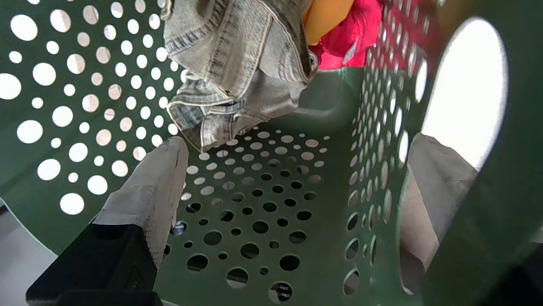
(1) I'm trying to tell which is farther from the camera, the spot at pixel (130, 159) or the spot at pixel (276, 56).
Solution: The spot at pixel (130, 159)
(2) I'm trying to tell which is farther from the camera, the spot at pixel (27, 33) or the spot at pixel (170, 130).
Solution: The spot at pixel (170, 130)
(3) I'm trying to tell which is farther from the camera, the spot at pixel (76, 74) or the spot at pixel (196, 183).
Solution: The spot at pixel (196, 183)
(4) Distance, the spot at pixel (130, 159) to the spot at pixel (170, 130)?
Solution: 0.074 m
